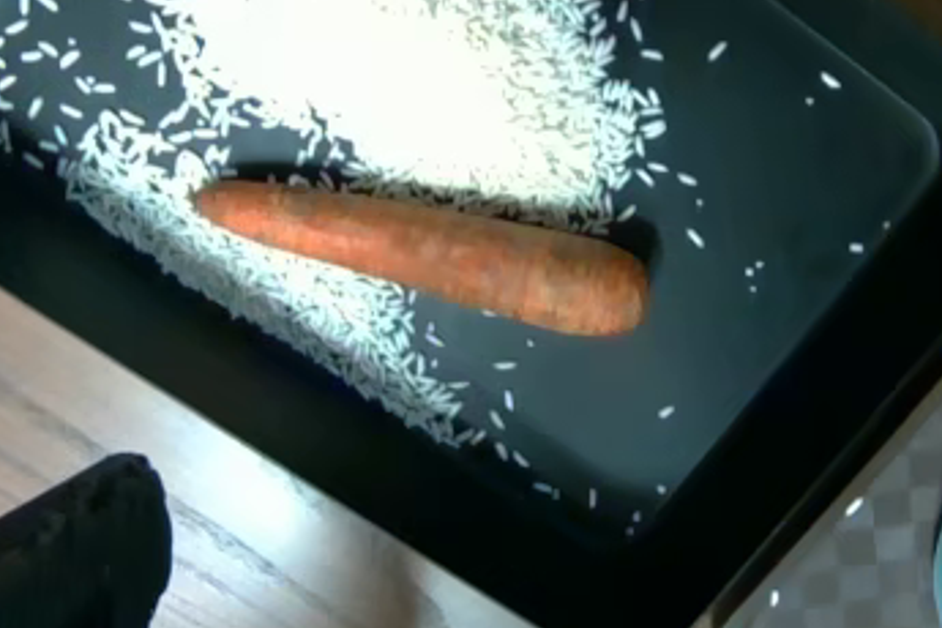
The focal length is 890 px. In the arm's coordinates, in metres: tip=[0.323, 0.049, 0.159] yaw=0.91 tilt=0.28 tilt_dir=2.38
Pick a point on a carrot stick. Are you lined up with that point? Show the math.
Carrot stick: at (555, 279)
Going straight down, the gripper lands at: (534, 199)
Gap right in the image ≈ 0.005 m
Gap up in the image ≈ -0.018 m
Image right, in the arm's axes = (cos(yaw), sin(yaw)) = (cos(0.91), sin(0.91)) = (0.614, 0.790)
Image up, in the arm's axes = (-sin(yaw), cos(yaw)) = (-0.790, 0.614)
Move = gap right * image right + gap up * image up = 0.005 * (0.614, 0.790) + (-0.018) * (-0.790, 0.614) = (0.017, -0.007) m
New position = tip + move = (0.323, 0.049) + (0.017, -0.007) = (0.340, 0.042) m
Distance to move = sqrt(0.017^2 + (-0.007)^2) = 0.018 m
Lined up (within 0.02 m)? 0.018 < 0.02, so yes
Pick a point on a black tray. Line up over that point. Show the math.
Black tray: at (853, 323)
Going straight down, the gripper lands at: (534, 199)
Gap right in the image ≈ 0.093 m
Gap up in the image ≈ -0.034 m
Image right, in the arm's axes = (cos(yaw), sin(yaw)) = (cos(0.91), sin(0.91)) = (0.614, 0.790)
Image up, in the arm's axes = (-sin(yaw), cos(yaw)) = (-0.790, 0.614)
Move = gap right * image right + gap up * image up = 0.093 * (0.614, 0.790) + (-0.034) * (-0.790, 0.614) = (0.084, 0.053) m
New position = tip + move = (0.323, 0.049) + (0.084, 0.053) = (0.407, 0.102) m
Distance to move = sqrt(0.084^2 + 0.053^2) = 0.099 m
Lined up before the move (within 0.02 m)? 0.099 >= 0.02, so no
